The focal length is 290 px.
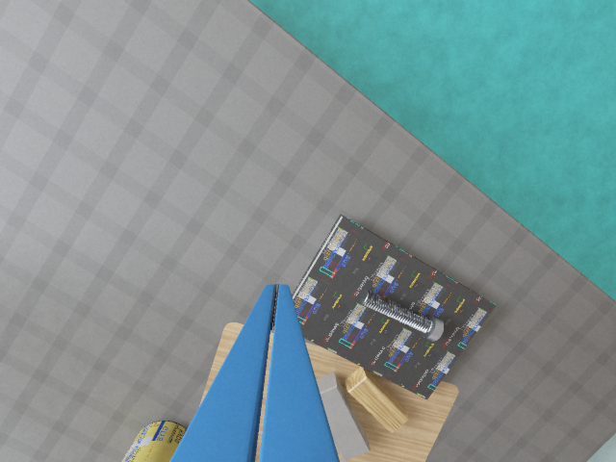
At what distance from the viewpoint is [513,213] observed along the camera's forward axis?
111.1 centimetres

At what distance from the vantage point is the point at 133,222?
0.29 meters

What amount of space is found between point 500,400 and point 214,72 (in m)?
0.49

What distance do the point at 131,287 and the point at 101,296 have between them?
34mm

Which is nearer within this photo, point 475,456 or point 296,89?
point 296,89

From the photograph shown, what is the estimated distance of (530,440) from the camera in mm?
369

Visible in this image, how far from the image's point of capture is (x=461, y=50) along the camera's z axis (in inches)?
39.02

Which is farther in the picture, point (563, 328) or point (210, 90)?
point (563, 328)

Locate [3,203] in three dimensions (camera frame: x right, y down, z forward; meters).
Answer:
(-0.300, -0.027, 0.284)

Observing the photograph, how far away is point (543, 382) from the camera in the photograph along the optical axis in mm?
353

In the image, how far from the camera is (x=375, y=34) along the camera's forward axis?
0.97 m

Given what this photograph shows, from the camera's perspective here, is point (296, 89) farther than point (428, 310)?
No

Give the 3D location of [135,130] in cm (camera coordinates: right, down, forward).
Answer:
(-16.6, -9.7, 27.7)

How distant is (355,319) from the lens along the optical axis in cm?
30.3

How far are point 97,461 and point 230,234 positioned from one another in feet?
1.06

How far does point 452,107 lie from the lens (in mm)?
1026

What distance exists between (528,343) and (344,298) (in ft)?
0.78
